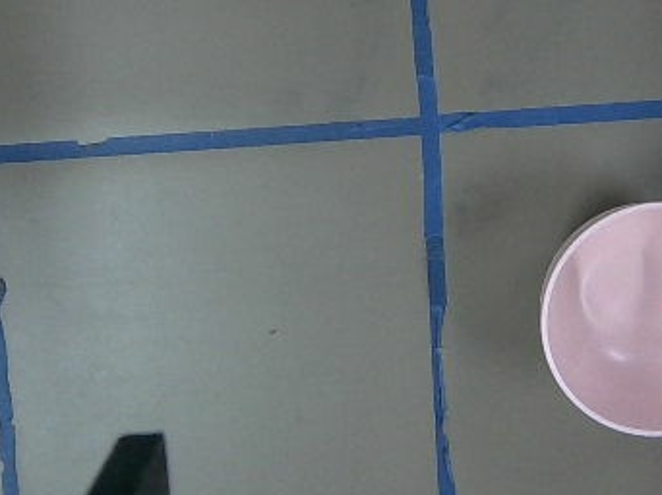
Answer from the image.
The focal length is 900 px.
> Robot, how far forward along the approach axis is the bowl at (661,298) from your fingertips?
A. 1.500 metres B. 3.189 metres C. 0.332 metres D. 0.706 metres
C
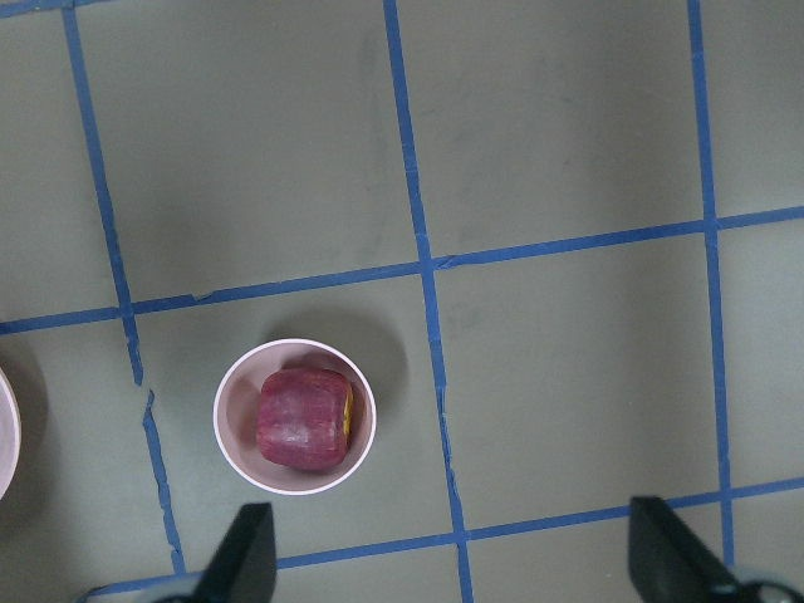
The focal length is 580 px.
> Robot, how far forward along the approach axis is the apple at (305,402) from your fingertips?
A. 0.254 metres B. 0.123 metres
A
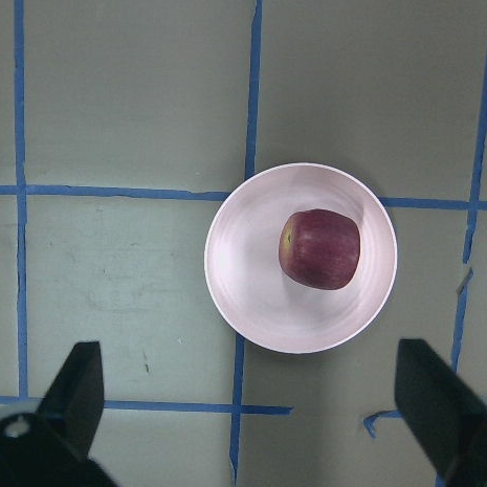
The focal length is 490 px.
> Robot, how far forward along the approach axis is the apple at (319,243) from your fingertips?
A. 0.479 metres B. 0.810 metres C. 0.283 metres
C
